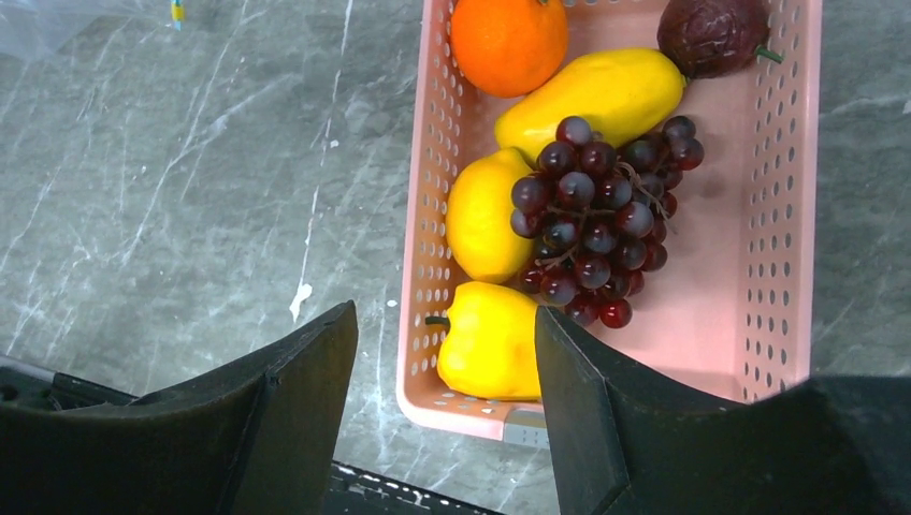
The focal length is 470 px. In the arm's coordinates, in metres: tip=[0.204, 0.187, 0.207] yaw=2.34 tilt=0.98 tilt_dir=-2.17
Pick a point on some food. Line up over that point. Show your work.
Food: pixel (591, 220)
Going straight down, the gripper lands at: (521, 303)
Error right in the picture ≈ 0.041 m
Error up in the picture ≈ 0.048 m
Picture right, in the arm's axes = (cos(yaw), sin(yaw)) = (cos(2.34), sin(2.34)) = (-0.696, 0.718)
Picture up, in the arm's axes = (-sin(yaw), cos(yaw)) = (-0.718, -0.696)
Move = error right × picture right + error up × picture up = 0.041 × (-0.696, 0.718) + 0.048 × (-0.718, -0.696) = (-0.063, -0.004) m
Goal = tip + move = (0.204, 0.187) + (-0.063, -0.004) = (0.141, 0.183) m
Length of the move = √((-0.063)² + (-0.004)²) = 0.063 m
Already lined up (within 0.02 m)? 0.063 ≥ 0.02, so no
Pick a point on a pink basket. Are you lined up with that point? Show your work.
Pink basket: pixel (776, 215)
Going straight down, the gripper lands at: (521, 303)
Error right in the picture ≈ 0.140 m
Error up in the picture ≈ 0.048 m
Picture right, in the arm's axes = (cos(yaw), sin(yaw)) = (cos(2.34), sin(2.34)) = (-0.696, 0.718)
Picture up, in the arm's axes = (-sin(yaw), cos(yaw)) = (-0.718, -0.696)
Move = error right × picture right + error up × picture up = 0.140 × (-0.696, 0.718) + 0.048 × (-0.718, -0.696) = (-0.132, 0.067) m
Goal = tip + move = (0.204, 0.187) + (-0.132, 0.067) = (0.072, 0.254) m
Length of the move = √((-0.132)² + 0.067²) = 0.148 m
Lined up (within 0.02 m)? 0.148 ≥ 0.02, so no
